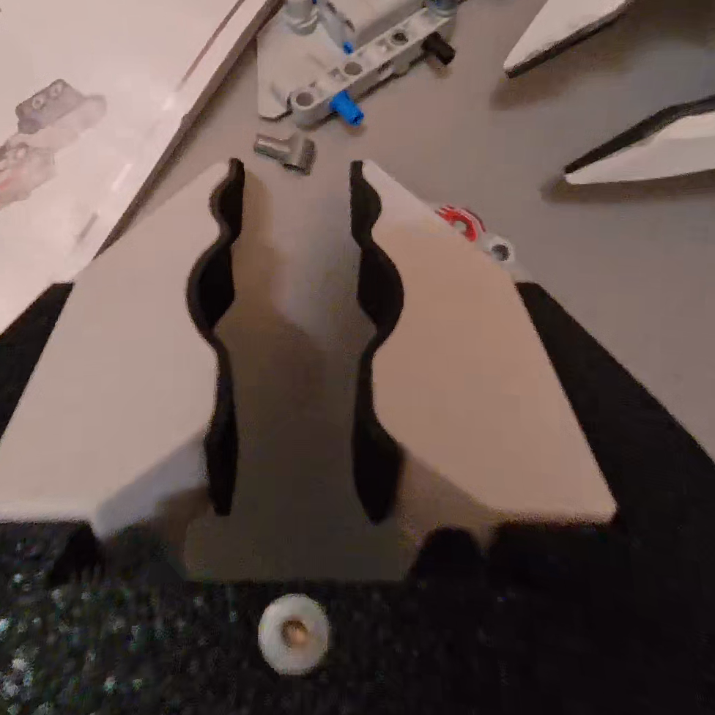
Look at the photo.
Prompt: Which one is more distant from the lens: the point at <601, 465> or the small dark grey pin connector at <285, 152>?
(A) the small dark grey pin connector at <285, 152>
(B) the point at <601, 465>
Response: A

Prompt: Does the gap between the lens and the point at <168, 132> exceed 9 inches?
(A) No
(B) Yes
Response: A

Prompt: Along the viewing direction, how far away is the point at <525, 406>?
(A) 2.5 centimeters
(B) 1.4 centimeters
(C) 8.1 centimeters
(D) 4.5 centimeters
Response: C

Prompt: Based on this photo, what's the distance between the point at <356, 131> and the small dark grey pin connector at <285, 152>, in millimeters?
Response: 23 millimeters

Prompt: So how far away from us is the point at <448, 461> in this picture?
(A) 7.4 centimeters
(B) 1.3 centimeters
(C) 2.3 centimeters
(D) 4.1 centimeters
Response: A

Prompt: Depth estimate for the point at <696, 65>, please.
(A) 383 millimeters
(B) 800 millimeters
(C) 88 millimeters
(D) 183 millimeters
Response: D

